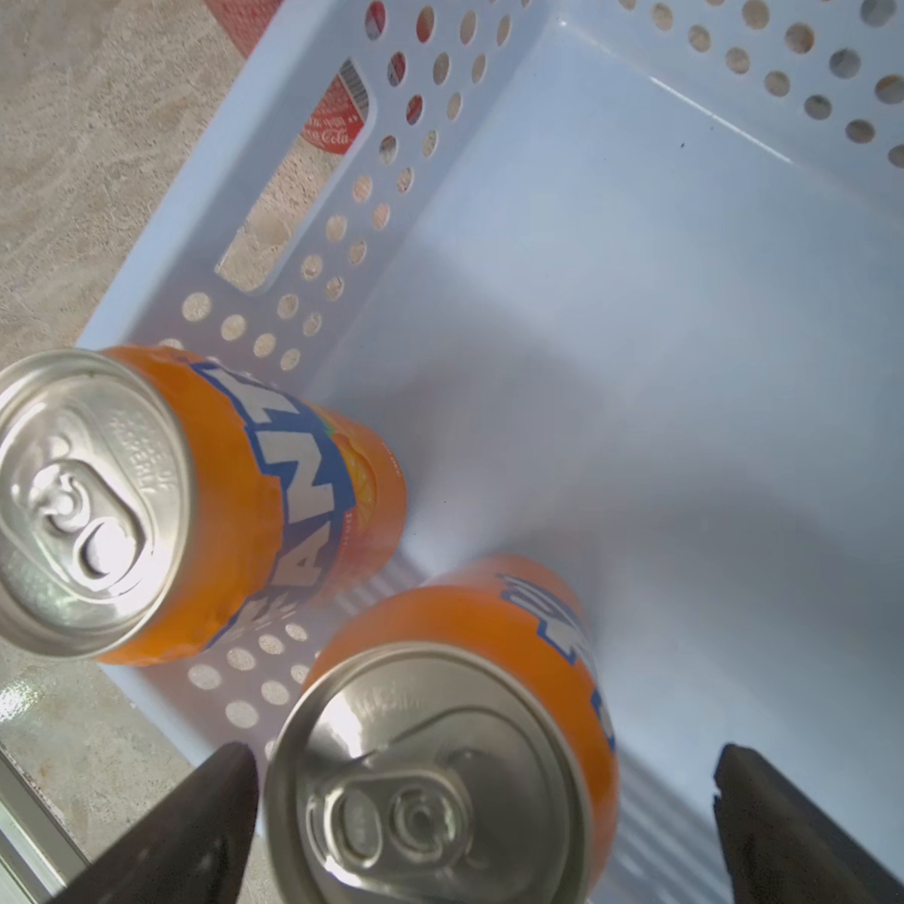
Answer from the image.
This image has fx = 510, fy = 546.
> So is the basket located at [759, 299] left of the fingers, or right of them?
right
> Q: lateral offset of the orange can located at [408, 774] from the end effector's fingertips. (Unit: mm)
13 to the left
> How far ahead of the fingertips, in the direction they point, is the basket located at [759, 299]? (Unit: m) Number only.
0.129
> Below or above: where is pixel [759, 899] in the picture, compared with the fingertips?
below
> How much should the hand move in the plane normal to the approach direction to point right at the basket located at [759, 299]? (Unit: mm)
98 to the right / 60 up
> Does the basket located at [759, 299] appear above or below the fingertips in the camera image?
above
